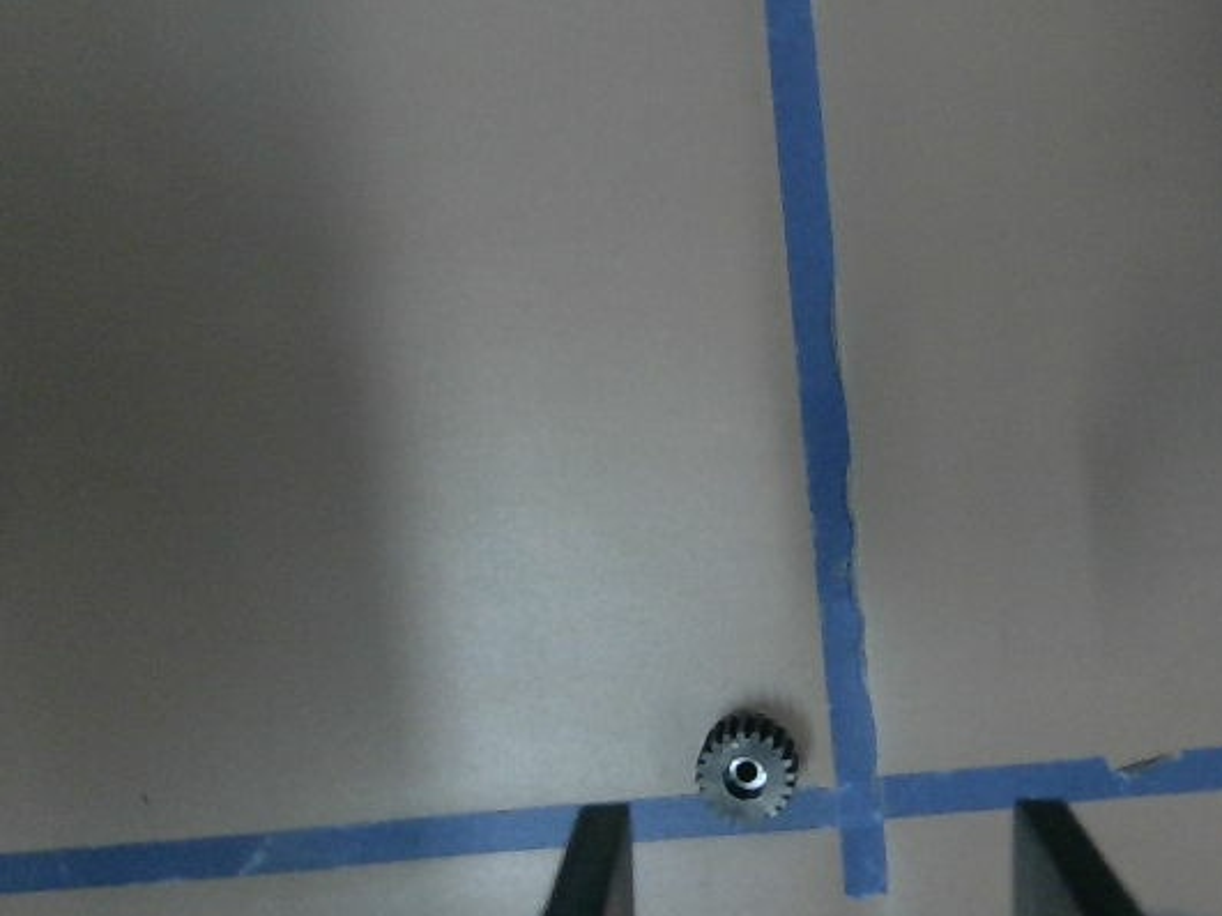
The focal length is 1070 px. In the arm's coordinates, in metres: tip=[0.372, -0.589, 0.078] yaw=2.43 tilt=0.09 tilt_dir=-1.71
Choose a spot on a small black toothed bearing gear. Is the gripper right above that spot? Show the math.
Small black toothed bearing gear: pixel (749, 756)
Spot straight below the gripper: (813, 723)
Gap right in the picture ≈ -0.014 m
Gap up in the picture ≈ -0.005 m
Picture right, in the arm's axes = (cos(yaw), sin(yaw)) = (cos(2.43), sin(2.43)) = (-0.757, 0.653)
Picture up, in the arm's axes = (-sin(yaw), cos(yaw)) = (-0.653, -0.757)
Move = gap right × picture right + gap up × picture up = -0.014 × (-0.757, 0.653) + (-0.005) × (-0.653, -0.757) = (0.014, -0.005) m
New position = tip + move = (0.372, -0.589) + (0.014, -0.005) = (0.386, -0.594) m
Length of the move = √(0.014² + (-0.005)²) = 0.015 m
Lined up (within 0.02 m)? 0.015 < 0.02, so yes
